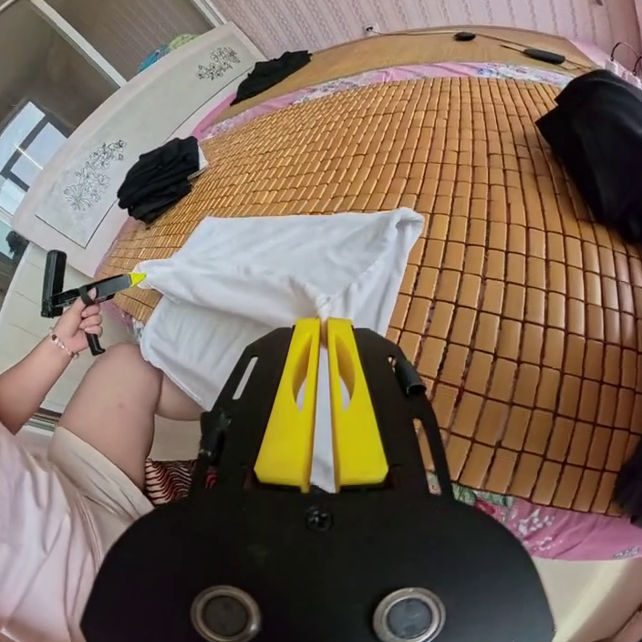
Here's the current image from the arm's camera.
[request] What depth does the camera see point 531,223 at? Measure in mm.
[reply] The depth is 214 millimeters.
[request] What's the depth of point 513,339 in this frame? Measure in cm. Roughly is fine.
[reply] About 19 centimeters from the camera.
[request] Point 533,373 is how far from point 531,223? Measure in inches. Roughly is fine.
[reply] That's roughly 7 inches.
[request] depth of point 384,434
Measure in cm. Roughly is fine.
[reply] It's 7 centimeters away.
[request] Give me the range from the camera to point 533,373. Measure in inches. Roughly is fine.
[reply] 7 inches or so.
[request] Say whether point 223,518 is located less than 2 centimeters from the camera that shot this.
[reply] nope
